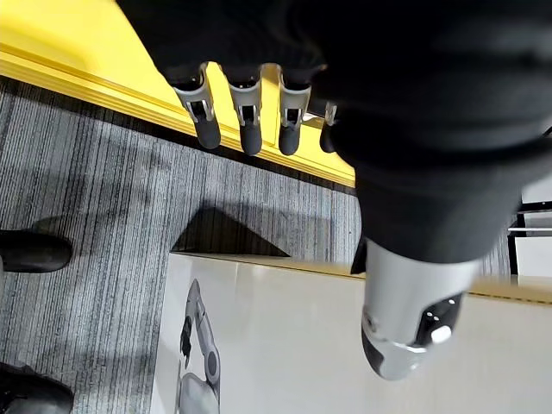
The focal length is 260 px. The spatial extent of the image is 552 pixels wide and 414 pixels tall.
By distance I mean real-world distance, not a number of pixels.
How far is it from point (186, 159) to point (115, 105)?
0.700 ft

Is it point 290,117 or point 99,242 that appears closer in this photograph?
point 290,117

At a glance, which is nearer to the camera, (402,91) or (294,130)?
(402,91)

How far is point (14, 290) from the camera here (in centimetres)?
42.6

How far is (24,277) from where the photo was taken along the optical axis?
0.436 m

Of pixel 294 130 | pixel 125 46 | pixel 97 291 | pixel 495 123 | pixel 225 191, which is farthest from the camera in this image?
pixel 225 191

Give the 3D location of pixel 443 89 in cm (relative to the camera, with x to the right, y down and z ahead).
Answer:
(2.6, -2.0, 4.2)

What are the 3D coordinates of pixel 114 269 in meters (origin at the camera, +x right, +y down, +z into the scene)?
(-0.334, 0.110, 0.507)

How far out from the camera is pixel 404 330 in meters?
0.073

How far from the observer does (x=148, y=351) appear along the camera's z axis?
0.527 meters

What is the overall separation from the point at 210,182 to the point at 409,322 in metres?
0.612

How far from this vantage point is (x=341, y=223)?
883 millimetres

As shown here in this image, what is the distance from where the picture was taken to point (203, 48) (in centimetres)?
6.9

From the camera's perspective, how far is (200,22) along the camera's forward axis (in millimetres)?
62

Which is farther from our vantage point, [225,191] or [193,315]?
[225,191]

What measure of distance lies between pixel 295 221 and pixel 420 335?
69.7 centimetres

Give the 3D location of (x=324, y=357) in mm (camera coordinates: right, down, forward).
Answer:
(32, 116, 208)

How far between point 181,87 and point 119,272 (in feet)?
1.699

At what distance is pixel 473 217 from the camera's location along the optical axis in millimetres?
51

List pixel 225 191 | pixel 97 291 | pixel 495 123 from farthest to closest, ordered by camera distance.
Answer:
1. pixel 225 191
2. pixel 97 291
3. pixel 495 123

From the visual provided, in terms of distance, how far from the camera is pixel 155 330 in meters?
0.537

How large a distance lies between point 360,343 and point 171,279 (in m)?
0.448

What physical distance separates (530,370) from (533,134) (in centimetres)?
13.4
